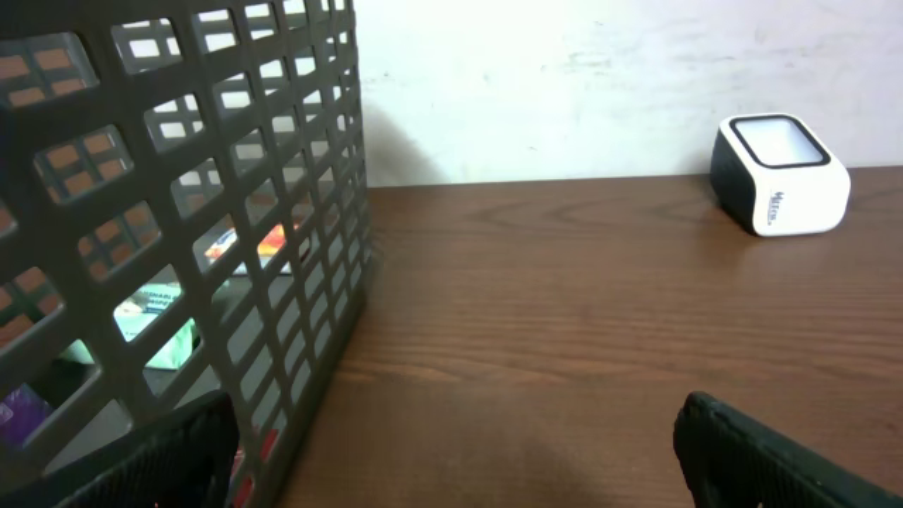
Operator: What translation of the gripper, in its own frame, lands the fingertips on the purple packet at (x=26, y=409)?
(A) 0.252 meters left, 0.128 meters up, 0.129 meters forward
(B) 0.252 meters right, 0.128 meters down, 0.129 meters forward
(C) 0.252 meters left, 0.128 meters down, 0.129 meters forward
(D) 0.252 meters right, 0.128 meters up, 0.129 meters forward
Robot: (C) 0.252 meters left, 0.128 meters down, 0.129 meters forward
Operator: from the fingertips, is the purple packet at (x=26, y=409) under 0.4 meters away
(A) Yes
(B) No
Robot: (A) Yes
